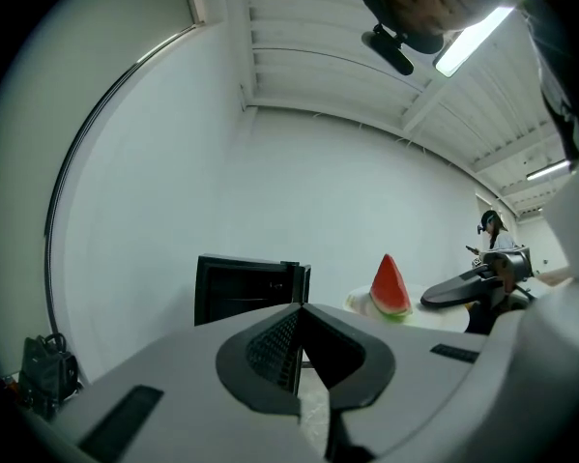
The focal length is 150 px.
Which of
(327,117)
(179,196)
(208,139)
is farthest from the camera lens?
(327,117)

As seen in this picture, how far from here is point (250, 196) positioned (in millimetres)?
1333

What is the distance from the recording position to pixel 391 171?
1436 millimetres

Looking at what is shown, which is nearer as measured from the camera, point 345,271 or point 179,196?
point 179,196

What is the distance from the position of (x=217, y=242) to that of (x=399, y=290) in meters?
1.319

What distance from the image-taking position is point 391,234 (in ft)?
4.345

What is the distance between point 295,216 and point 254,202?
1.303ft

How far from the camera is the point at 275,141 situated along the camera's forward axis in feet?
4.705

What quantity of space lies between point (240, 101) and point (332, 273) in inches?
82.56

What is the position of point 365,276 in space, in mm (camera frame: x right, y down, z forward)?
(724, 439, 1257)

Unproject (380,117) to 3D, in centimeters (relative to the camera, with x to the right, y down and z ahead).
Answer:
(112.3, -144.4, 135.4)

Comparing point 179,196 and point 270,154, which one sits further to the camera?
point 270,154

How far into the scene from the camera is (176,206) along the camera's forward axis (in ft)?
2.553

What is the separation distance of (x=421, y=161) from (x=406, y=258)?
4.735ft

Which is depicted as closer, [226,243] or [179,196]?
[179,196]

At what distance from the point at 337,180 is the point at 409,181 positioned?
0.997 metres

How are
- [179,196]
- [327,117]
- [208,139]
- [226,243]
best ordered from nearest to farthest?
[179,196] < [208,139] < [226,243] < [327,117]

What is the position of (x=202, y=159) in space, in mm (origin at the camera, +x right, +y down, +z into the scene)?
(-666, -539, 963)

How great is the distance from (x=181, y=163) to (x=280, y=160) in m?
0.922

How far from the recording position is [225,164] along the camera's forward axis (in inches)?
52.28

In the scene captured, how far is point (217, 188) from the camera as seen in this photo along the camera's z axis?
127.6 centimetres

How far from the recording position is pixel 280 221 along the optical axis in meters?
1.309

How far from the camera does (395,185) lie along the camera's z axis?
4.630 ft
